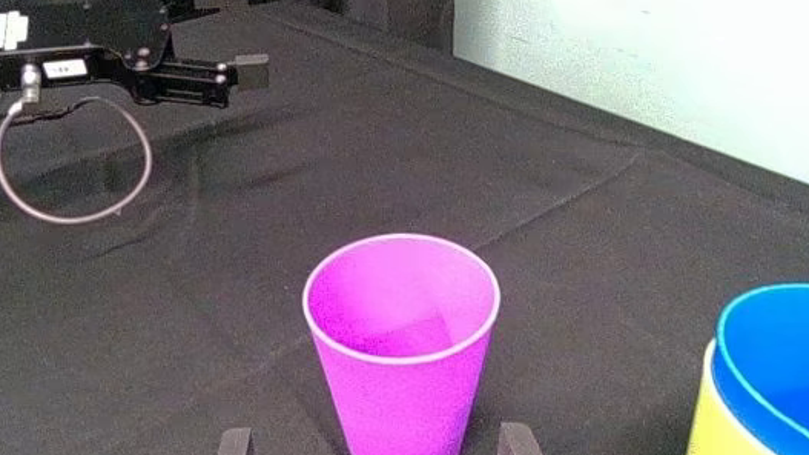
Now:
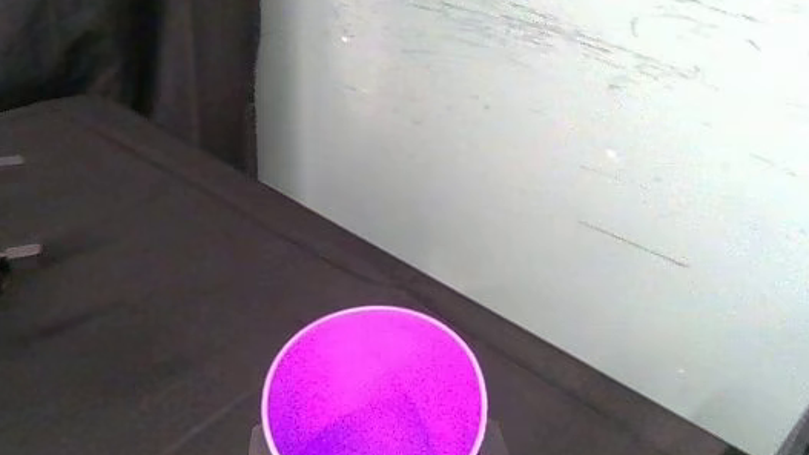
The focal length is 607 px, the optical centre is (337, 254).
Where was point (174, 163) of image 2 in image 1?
[375, 48]
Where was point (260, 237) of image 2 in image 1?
[477, 108]
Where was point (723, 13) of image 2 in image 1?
out of view
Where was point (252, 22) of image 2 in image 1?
out of view
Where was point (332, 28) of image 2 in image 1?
out of view
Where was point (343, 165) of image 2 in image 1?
[544, 76]
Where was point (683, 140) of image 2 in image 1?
out of view
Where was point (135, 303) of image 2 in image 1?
[348, 161]
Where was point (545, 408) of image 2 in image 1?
out of view
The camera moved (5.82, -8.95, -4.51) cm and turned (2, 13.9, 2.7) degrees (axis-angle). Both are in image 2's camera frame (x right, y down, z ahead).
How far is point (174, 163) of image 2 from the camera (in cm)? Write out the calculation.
Same point in image 1: (375, 48)
Lens distortion: small
Without the rotation = (375, 48) rotated by (-2, -13.9, -2.7) degrees = (218, 70)
Shift in y = 70 − 163 = -93 px
Pixels from centre = 70 − 254 = -184 px
Depth = (focal length × move down − pixels from centre × move ahead) ÷ shift = (607 × (-8.95) − (-184) × (-4.51)) ÷ (-93) = (-5432.65 − 829.84) ÷ (-93) = -6262.49 ÷ (-93) = 67.3 cm
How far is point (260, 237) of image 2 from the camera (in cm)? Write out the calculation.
Same point in image 1: (477, 108)
Lens distortion: small
Without the rotation = (477, 108) rotated by (-2, -13.9, -2.7) degrees = (321, 131)
Shift in y = 131 − 237 = -106 px
Pixels from centre = 131 − 254 = -123 px
Depth = (focal length × move down − pixels from centre × move ahead) ÷ shift = (607 × (-8.95) − (-123) × (-4.51)) ÷ (-106) = (-5432.65 − 554.73) ÷ (-106) = -5987.38 ÷ (-106) = 56.5 cm
